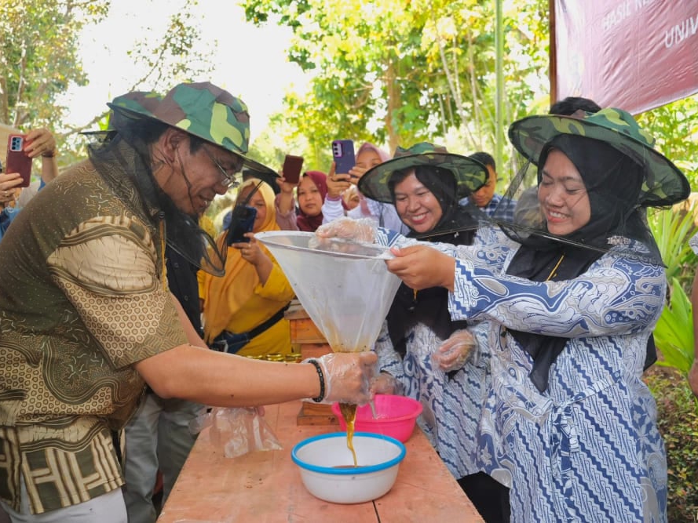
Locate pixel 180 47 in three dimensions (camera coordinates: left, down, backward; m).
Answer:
(3.79, -4.81, -14.79)

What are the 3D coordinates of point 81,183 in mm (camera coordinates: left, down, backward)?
(773, -227, -1902)

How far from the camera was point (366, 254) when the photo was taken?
2.25m

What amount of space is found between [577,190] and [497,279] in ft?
1.30

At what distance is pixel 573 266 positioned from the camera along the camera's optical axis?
2.24 meters

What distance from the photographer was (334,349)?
2160 mm

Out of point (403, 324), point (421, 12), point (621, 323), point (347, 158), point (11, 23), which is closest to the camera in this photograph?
point (621, 323)

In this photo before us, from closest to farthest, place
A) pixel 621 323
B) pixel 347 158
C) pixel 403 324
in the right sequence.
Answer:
pixel 621 323
pixel 403 324
pixel 347 158

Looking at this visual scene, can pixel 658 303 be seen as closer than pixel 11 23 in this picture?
Yes

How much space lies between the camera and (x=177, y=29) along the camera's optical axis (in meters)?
14.7

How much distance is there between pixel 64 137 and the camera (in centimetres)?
1469

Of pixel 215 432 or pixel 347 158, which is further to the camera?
pixel 347 158

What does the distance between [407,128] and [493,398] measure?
471 inches

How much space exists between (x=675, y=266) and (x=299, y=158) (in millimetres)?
3023

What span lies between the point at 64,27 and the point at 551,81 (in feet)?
40.1

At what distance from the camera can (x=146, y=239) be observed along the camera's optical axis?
74.8 inches

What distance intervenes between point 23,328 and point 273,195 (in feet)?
9.94

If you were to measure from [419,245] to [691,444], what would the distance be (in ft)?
10.2

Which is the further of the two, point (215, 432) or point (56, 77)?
point (56, 77)

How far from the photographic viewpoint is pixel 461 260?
2201 millimetres

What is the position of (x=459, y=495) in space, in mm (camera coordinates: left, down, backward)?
(-319, 676, -1896)

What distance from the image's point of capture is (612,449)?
210cm

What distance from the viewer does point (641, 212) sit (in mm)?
2184
